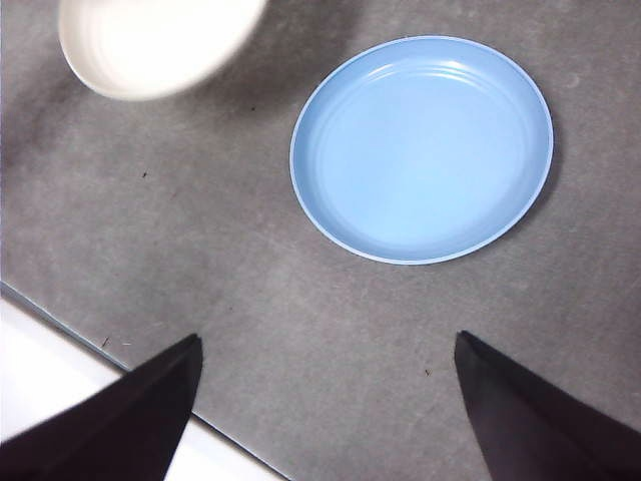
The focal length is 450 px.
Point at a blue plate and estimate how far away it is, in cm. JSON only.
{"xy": [421, 145], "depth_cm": 37.1}
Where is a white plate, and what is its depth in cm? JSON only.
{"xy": [150, 40], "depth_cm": 44.2}
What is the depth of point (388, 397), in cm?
31.7
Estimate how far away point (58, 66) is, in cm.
51.7
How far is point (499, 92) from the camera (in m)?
0.365
